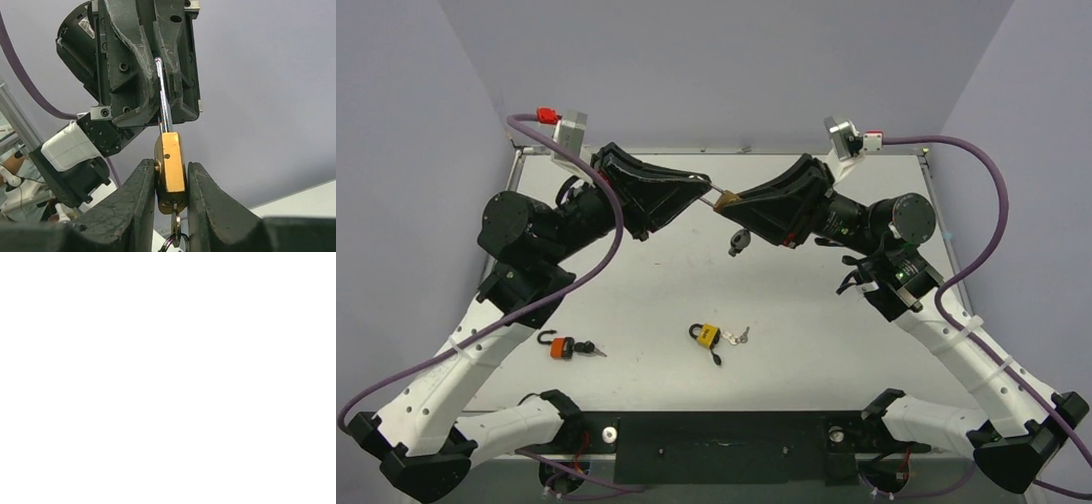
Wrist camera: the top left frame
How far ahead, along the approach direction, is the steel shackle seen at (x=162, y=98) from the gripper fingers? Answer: About 21 mm.
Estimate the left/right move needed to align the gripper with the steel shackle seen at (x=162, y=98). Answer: 4 mm to the left.
